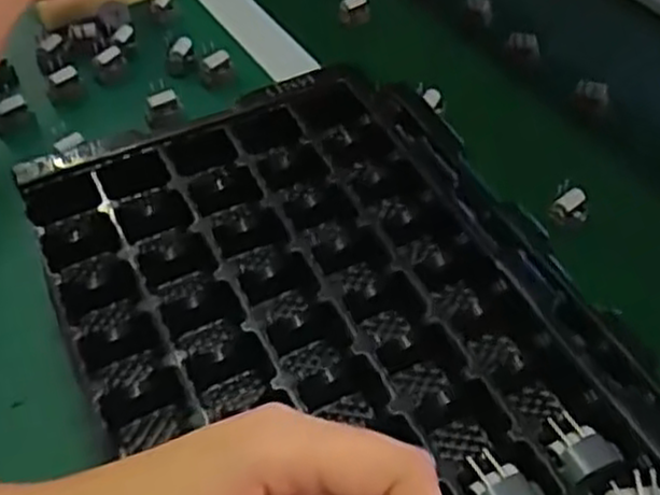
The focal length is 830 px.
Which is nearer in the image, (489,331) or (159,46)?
(489,331)

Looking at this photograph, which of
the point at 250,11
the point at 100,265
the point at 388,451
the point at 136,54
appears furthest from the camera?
the point at 250,11

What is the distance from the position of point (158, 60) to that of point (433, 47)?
234mm

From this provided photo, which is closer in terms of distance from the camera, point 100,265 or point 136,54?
point 100,265

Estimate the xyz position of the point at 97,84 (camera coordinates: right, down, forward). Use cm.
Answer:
(-18.4, -12.9, 65.4)

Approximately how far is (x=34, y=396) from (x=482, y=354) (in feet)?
0.932

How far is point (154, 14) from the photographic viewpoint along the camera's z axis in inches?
28.18

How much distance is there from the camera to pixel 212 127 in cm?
45.0

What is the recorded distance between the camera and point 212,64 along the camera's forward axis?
2.139ft

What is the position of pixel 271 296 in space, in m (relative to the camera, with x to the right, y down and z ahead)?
(-0.029, 0.024, 0.408)

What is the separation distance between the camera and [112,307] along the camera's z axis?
0.404m

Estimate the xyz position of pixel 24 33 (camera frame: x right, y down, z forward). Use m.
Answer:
(-0.248, -0.173, 0.672)

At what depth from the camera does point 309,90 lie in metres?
0.467

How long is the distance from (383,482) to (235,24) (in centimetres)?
60.1

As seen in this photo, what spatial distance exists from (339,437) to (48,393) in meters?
0.329

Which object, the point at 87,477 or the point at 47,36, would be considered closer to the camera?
the point at 87,477

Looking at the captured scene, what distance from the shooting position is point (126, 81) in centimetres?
65.0

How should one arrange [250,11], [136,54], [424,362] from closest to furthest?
[424,362]
[136,54]
[250,11]

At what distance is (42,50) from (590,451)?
543mm

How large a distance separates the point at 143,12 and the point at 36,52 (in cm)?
10.2

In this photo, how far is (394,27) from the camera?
73.1 centimetres

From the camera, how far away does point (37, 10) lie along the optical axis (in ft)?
2.171

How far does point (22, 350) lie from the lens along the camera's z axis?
21.24 inches
